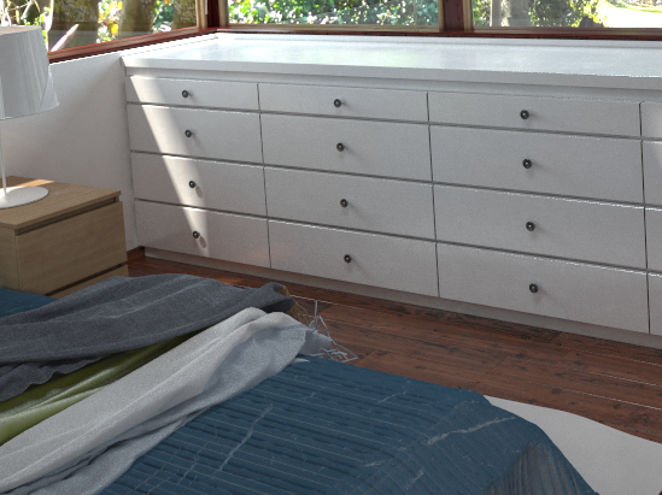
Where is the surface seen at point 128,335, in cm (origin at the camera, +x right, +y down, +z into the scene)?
(-50, 20, 279)

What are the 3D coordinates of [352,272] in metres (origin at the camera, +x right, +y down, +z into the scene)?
(0.08, 0.09, 4.07)

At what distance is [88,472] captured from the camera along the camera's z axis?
2384 millimetres

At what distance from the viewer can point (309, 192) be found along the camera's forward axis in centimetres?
409

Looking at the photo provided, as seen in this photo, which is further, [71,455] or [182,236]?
[182,236]

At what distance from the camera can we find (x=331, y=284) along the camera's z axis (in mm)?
4197

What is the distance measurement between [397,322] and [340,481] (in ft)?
5.19

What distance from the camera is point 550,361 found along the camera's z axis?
3422mm

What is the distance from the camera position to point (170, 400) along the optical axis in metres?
2.55

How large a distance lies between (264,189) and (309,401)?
5.62 ft

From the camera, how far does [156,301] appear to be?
2913 millimetres

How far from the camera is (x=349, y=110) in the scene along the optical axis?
12.7ft

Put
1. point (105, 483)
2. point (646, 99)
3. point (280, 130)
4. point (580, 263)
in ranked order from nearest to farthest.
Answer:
point (105, 483), point (646, 99), point (580, 263), point (280, 130)

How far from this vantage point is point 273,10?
4.87 meters

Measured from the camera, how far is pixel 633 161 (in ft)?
10.7

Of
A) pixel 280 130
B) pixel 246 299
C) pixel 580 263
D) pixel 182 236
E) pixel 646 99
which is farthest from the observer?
pixel 182 236

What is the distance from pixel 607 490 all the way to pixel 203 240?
88.8 inches

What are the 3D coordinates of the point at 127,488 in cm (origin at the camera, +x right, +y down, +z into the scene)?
(-40, 47, 234)

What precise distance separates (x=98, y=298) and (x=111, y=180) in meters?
1.66

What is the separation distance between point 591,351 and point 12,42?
7.02ft

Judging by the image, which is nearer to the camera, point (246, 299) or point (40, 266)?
point (246, 299)

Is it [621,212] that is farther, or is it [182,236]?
[182,236]

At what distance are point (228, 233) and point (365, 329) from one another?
2.87ft
